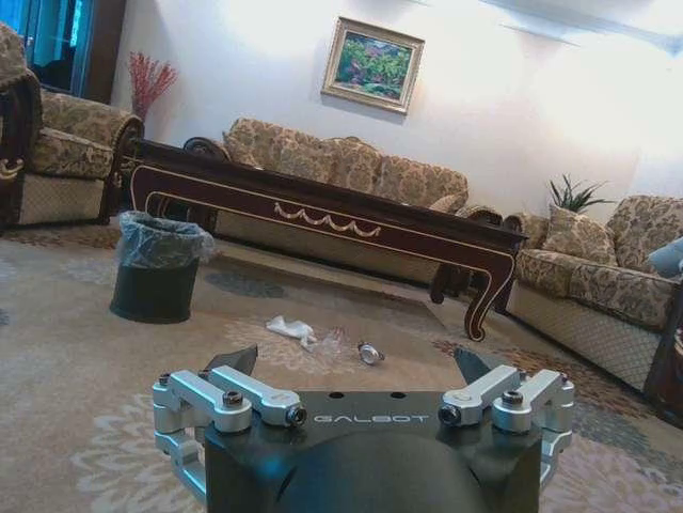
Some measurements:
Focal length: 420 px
How far apart are the paper near x=289, y=328 and the bin near x=156, y=266 in real space, point to point?
0.47 m
what depth is the small scrap near x=370, y=351 at
1.25 m
Estimate the distance that separates the spot at pixel x=33, y=405 and the small scrap near x=370, y=351.
0.82 m
How far away does the paper near x=289, y=328 sit from the point where this was shot?
1.39 m
Does the gap between the lens and the bin near x=156, y=266 exceed 1.5 m? (yes/no)
no
If I drew a straight line from the spot at pixel x=29, y=44 to the spot at pixel x=107, y=213, how long would it be?
1.96 m
